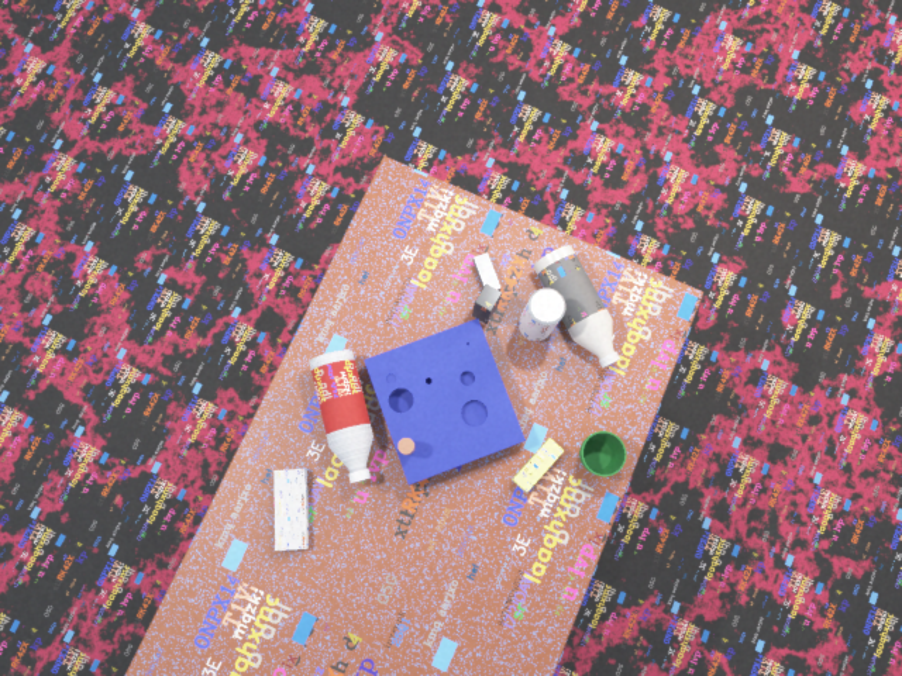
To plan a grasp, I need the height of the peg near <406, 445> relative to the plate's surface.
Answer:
0.047m
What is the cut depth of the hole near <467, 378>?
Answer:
0.012m
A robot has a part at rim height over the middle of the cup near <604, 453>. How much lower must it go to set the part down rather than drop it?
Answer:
0.052m
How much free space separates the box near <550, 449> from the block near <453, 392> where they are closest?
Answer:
0.025m
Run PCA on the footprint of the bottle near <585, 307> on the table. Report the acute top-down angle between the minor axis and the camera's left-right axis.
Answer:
30 degrees
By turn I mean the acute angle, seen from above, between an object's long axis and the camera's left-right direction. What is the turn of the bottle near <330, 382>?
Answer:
75 degrees
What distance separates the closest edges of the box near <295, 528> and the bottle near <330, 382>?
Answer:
0.049m
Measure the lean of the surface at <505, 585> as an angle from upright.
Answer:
90 degrees
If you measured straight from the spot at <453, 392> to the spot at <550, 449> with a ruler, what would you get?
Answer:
0.168m
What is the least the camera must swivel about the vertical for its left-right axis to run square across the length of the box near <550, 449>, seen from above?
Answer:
39 degrees
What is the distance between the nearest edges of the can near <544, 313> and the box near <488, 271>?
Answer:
0.050m
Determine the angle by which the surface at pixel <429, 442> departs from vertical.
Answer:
90 degrees
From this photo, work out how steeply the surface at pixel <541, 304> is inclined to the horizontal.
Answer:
0 degrees
